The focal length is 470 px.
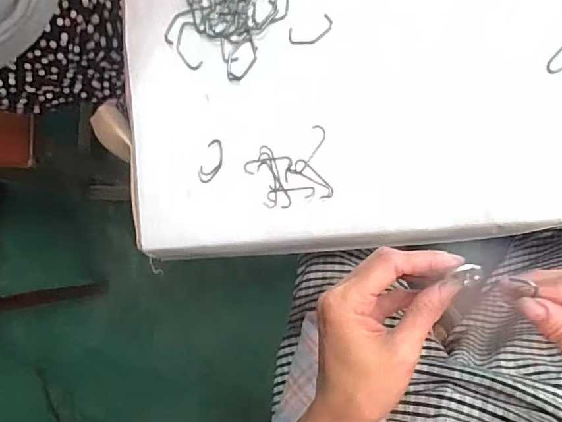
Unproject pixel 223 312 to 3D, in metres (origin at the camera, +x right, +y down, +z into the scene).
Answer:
(-0.139, 0.254, 1.190)

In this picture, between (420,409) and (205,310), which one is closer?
(420,409)

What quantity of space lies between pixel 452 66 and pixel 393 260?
0.608 feet

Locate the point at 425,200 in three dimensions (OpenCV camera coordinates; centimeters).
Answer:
(11.7, -0.9, 37.2)

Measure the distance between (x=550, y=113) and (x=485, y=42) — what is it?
0.075m

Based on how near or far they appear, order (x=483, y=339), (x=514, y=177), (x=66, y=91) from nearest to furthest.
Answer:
1. (x=514, y=177)
2. (x=483, y=339)
3. (x=66, y=91)

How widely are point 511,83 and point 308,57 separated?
0.165 meters

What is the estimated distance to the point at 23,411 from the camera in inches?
54.15

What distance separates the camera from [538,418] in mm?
363

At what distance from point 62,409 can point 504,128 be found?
54.41 inches

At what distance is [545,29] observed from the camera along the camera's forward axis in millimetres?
356

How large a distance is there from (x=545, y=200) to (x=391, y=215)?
120 millimetres

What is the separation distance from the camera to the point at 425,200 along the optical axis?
1.219 feet

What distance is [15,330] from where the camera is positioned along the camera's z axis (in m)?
1.347

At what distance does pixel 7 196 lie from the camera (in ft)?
4.529

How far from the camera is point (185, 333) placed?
123.4 cm

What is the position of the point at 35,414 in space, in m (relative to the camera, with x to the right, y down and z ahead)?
(-0.667, 0.561, 1.359)

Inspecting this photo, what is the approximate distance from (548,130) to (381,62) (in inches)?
5.59

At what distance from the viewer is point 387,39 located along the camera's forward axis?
38.5cm

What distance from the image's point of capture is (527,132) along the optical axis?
1.158ft

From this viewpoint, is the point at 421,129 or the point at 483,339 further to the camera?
the point at 483,339

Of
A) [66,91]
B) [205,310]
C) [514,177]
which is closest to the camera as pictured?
[514,177]

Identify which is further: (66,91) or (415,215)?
(66,91)
